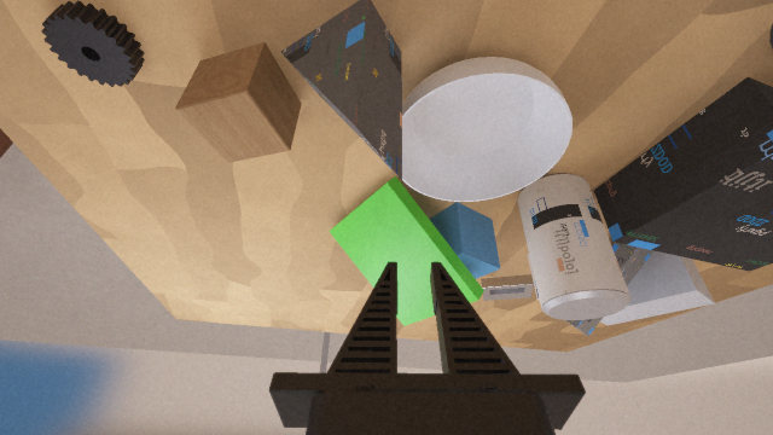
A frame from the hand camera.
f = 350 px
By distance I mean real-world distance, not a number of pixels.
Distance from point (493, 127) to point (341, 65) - 152 mm
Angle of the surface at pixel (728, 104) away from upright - 0 deg
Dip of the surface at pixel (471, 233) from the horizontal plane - 90 deg
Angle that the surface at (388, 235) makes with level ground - 39 deg
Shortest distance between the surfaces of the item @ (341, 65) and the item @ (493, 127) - 13 mm
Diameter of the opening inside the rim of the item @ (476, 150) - 124 mm
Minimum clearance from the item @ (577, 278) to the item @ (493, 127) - 43 mm
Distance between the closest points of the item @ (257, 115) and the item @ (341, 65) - 6 mm
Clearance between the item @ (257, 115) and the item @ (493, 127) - 69 mm
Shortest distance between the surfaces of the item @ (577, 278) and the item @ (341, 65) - 182 mm
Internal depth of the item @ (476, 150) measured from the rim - 36 mm
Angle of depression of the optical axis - 33 deg
